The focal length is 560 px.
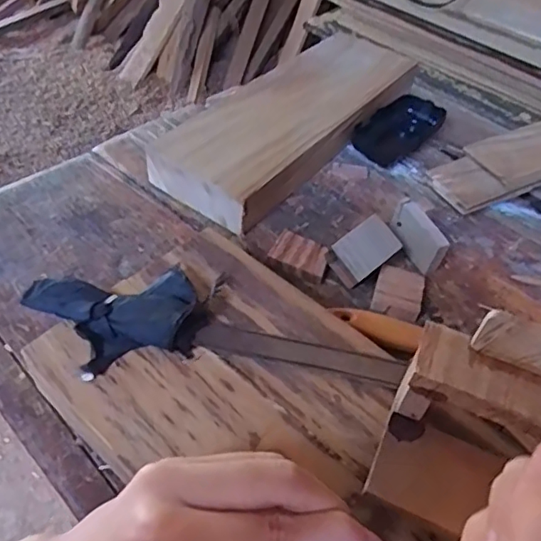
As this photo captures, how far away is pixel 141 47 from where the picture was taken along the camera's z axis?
2.188m

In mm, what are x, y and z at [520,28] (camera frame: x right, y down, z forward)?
(368, -357, 821)

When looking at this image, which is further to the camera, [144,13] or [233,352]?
[144,13]

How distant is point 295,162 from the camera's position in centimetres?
46.5

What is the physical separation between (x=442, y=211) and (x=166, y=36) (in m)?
1.918

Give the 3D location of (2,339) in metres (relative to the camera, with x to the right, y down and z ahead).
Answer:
(-0.175, 0.045, 0.363)

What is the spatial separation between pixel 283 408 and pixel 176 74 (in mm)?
2026

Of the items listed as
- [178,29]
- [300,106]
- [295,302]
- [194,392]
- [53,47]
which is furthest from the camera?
[53,47]

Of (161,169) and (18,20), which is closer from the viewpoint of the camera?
(161,169)

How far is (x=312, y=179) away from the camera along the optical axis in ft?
1.676

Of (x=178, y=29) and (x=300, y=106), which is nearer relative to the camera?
(x=300, y=106)

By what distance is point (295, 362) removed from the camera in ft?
1.028

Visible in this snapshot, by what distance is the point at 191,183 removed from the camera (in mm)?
443

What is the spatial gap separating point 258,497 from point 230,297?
0.155m

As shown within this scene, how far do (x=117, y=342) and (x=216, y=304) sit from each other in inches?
2.46

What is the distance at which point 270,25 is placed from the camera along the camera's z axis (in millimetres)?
2249

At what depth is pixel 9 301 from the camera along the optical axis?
0.384 m

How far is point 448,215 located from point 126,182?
0.926 feet

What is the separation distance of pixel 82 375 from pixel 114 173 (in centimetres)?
23.7

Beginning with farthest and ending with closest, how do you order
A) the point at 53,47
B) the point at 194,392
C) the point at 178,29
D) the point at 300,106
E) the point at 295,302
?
the point at 53,47, the point at 178,29, the point at 300,106, the point at 295,302, the point at 194,392

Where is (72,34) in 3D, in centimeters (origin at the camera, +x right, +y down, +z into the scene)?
(-85.8, -102.2, 240.9)

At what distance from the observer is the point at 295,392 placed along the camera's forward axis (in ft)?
0.989

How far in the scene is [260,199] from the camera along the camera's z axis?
0.445 m
